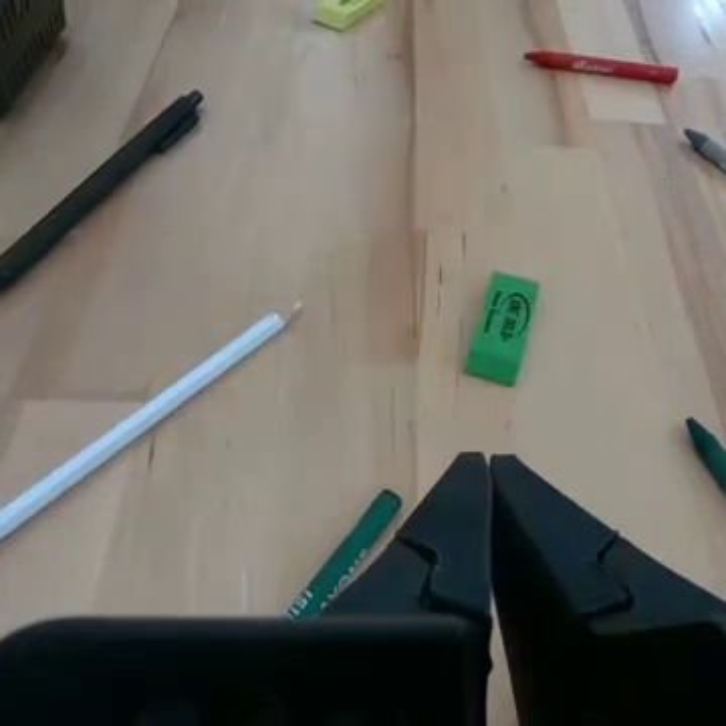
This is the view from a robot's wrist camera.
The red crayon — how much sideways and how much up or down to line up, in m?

right: 0.084 m; up: 0.084 m

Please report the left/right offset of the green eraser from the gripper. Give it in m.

right: 0.016 m

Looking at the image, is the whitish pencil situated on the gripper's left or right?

left

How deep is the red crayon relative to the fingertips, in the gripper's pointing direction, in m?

about 0.309 m

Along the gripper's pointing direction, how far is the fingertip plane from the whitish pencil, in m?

about 0.081 m

